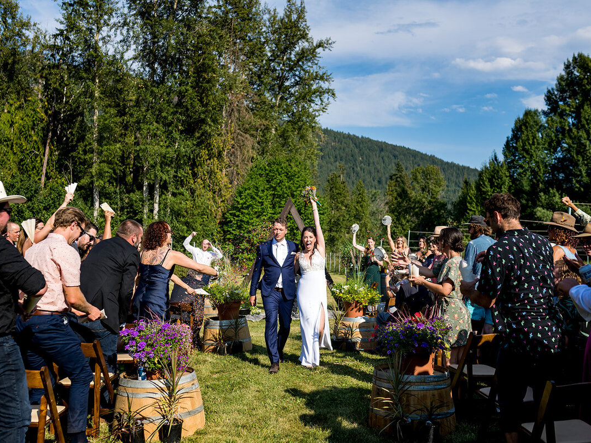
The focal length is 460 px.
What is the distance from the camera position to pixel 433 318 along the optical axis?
16.5ft

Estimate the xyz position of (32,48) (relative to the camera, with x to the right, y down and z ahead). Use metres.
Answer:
(-15.33, -10.10, 26.24)

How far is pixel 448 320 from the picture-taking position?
5248 mm

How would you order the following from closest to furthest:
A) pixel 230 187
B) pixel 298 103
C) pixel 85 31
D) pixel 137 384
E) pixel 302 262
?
1. pixel 137 384
2. pixel 302 262
3. pixel 85 31
4. pixel 230 187
5. pixel 298 103

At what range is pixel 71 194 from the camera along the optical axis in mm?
5709

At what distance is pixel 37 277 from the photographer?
3.09 meters

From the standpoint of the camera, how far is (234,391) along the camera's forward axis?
588cm

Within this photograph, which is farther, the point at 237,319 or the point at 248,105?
the point at 248,105

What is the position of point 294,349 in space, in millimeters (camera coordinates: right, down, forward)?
(-13, 2289, 8159)

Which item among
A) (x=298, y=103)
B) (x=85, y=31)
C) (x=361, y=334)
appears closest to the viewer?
(x=361, y=334)

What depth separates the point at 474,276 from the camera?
14.4 feet

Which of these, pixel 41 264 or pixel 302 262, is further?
pixel 302 262

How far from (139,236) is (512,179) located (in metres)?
35.2

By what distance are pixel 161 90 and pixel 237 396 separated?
19.5 meters

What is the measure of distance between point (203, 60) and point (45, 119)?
8710 mm

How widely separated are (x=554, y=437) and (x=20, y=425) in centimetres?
345

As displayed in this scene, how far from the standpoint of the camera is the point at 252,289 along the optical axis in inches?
280

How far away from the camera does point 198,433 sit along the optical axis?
447 centimetres

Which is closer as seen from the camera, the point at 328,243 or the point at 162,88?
the point at 162,88

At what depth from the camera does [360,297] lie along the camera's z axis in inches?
320

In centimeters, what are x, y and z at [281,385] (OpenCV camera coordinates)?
(-19, 220, 612)

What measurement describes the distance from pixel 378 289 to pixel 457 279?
527cm

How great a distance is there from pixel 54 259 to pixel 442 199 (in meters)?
50.4
